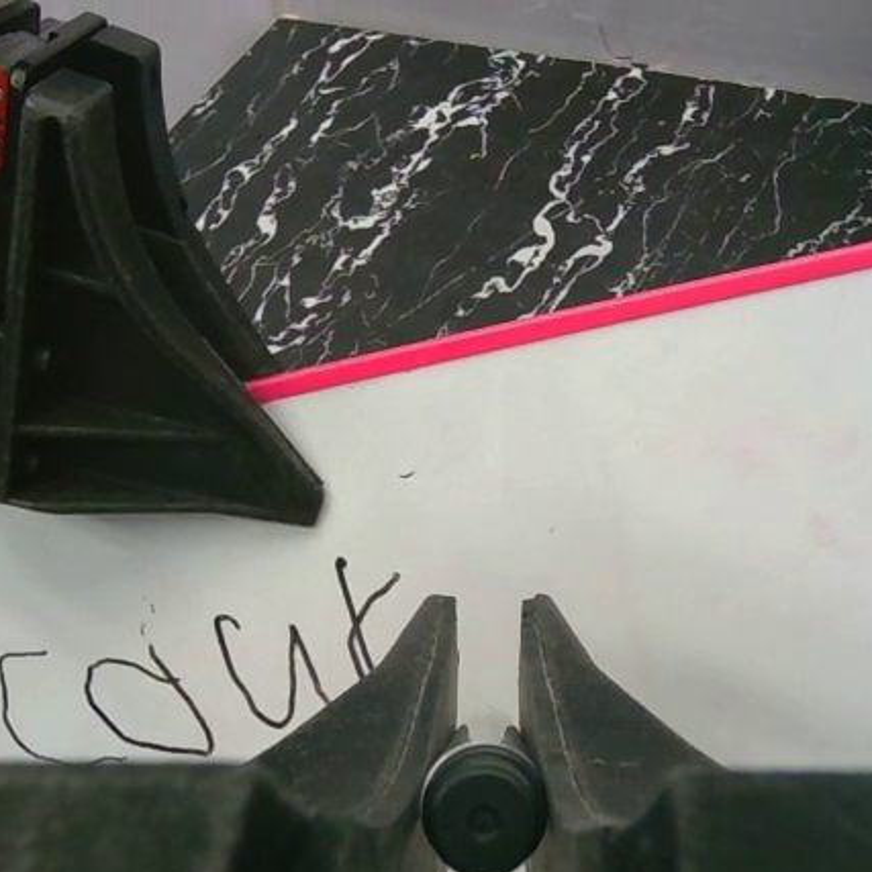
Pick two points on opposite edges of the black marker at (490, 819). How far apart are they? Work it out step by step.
True size ≈ 1.6 cm
Endpoints: (451, 741), (514, 867)
Apparent size = sqrt((514 - 451)^2 + (867 - 741)^2) = 141 px
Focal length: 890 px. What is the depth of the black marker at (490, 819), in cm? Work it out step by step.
Distance = focal length * true size / apparent size = 890 * 1.6 / 141 = 10.1 cm
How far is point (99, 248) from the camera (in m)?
0.180
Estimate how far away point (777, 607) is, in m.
0.254
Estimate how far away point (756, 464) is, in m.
0.240
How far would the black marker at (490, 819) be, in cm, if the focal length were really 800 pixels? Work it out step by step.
Distance = focal length * true size / apparent size = 800 * 1.6 / 141 = 9.1 cm
